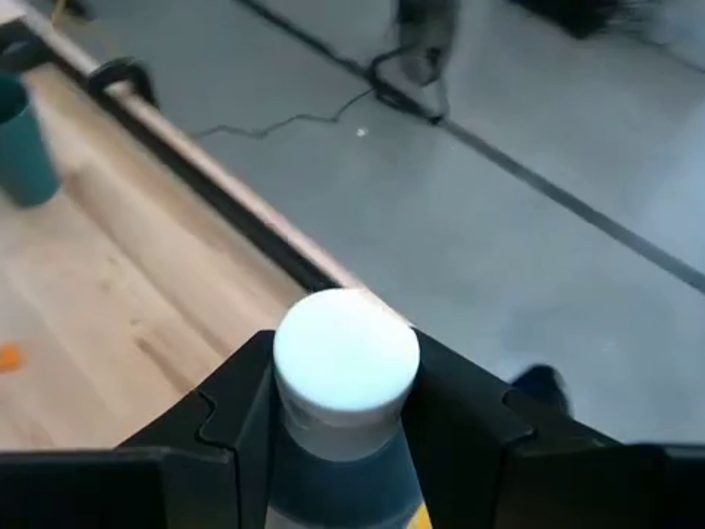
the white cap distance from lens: 8.6 centimetres.
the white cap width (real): 2.4 centimetres.
